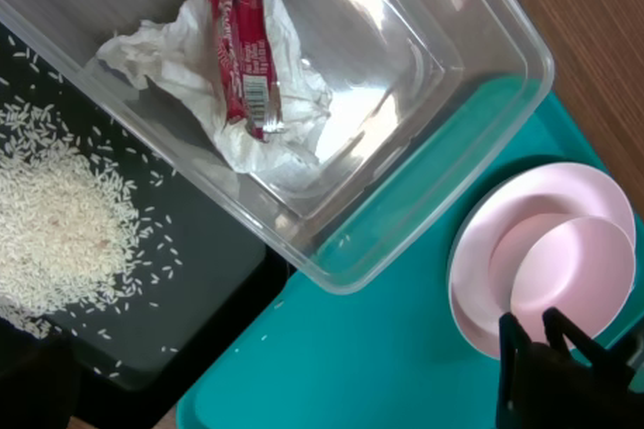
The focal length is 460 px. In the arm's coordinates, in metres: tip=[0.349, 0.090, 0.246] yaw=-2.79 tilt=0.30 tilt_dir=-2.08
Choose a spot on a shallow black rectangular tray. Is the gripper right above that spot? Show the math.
Shallow black rectangular tray: pixel (125, 405)
Where the gripper would land: (219, 163)
Gap right in the image: about -0.079 m
Gap up in the image: about -0.194 m
Image right, in the arm's axes = (cos(yaw), sin(yaw)) = (cos(-2.79), sin(-2.79)) = (-0.939, -0.344)
Image up, in the arm's axes = (-sin(yaw), cos(yaw)) = (0.344, -0.939)
Move = gap right * image right + gap up * image up = -0.079 * (-0.939, -0.344) + (-0.194) * (0.344, -0.939) = (0.007, 0.209) m
Target = tip + move = (0.349, 0.090) + (0.007, 0.209) = (0.356, 0.299) m
Distance to move = sqrt(0.007^2 + 0.209^2) = 0.209 m
Lined up (within 0.02 m)? 0.209 >= 0.02, so no
